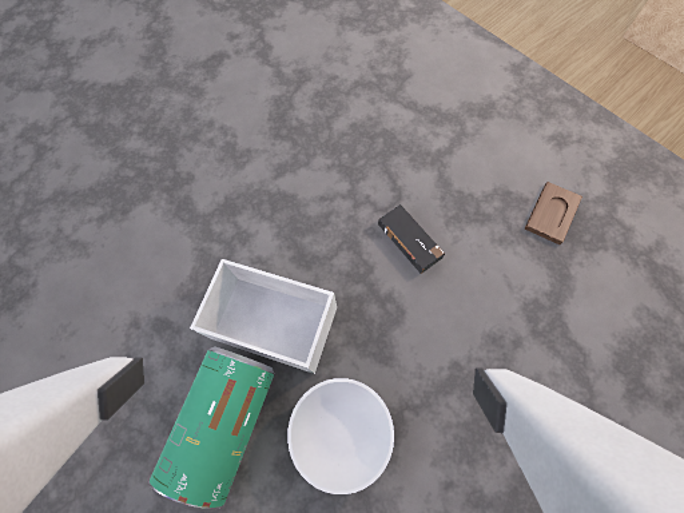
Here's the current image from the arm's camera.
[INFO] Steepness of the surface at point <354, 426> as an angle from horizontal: 0 deg
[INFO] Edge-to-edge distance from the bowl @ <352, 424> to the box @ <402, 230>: 13 centimetres
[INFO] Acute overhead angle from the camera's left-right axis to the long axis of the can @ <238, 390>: 71 deg
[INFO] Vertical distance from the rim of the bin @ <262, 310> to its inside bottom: 5 centimetres
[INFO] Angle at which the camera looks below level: 68 deg
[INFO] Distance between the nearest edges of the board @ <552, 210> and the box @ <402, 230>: 10 centimetres
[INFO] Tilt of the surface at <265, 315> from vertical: 90 deg
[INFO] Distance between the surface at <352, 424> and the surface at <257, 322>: 14 centimetres
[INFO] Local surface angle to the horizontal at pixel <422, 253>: 0 deg
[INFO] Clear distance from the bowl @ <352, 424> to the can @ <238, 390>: 3 centimetres
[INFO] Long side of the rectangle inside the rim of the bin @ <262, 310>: 11 centimetres
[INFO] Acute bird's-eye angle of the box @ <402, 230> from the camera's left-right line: 54 deg
